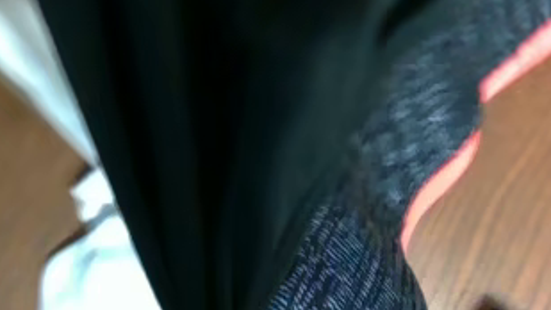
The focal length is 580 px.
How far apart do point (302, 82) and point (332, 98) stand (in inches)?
0.54

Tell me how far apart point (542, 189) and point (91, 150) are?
24.0cm

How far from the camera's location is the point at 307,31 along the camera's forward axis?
0.806ft

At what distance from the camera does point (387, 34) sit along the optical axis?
259 millimetres

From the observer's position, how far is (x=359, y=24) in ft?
0.83

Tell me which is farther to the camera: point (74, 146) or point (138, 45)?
point (74, 146)

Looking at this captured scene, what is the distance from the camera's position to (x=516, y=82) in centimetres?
32.2

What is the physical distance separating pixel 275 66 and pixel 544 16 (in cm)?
13.8

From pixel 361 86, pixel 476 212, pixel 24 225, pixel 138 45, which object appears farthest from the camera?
pixel 476 212

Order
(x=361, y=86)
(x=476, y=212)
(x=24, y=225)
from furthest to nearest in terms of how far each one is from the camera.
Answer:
(x=476, y=212), (x=24, y=225), (x=361, y=86)

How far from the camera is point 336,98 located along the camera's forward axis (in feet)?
0.77

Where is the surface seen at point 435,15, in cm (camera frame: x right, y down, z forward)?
(7.0, -6.2, 26.9)

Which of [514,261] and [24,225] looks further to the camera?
[514,261]

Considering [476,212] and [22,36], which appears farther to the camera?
[476,212]

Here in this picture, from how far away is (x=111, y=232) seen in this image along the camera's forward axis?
270mm

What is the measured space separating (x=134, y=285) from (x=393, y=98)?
14.6 centimetres

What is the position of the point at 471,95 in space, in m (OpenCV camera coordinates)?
(0.087, -0.026, 0.271)

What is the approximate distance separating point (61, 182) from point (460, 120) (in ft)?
0.61

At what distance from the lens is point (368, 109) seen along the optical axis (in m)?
0.24

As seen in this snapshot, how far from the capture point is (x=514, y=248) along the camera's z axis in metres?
0.33

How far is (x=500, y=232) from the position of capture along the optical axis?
1.068 feet

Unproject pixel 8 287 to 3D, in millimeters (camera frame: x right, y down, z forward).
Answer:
(-130, 65, 266)
